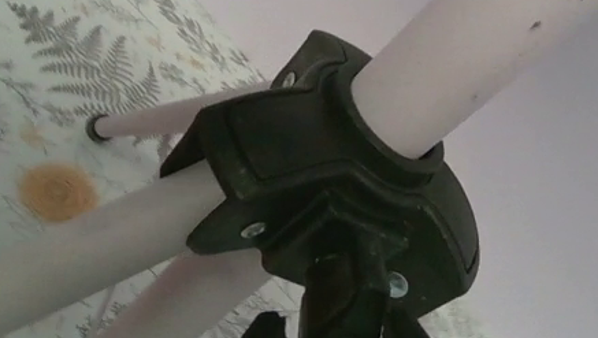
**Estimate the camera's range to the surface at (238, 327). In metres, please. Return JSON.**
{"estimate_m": 0.389}

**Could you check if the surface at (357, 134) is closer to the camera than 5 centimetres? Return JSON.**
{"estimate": false}

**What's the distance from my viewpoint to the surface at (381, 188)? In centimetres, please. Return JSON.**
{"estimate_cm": 9.6}

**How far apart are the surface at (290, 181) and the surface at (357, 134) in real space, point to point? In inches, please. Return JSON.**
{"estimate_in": 0.6}

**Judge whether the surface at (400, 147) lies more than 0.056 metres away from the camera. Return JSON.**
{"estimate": true}

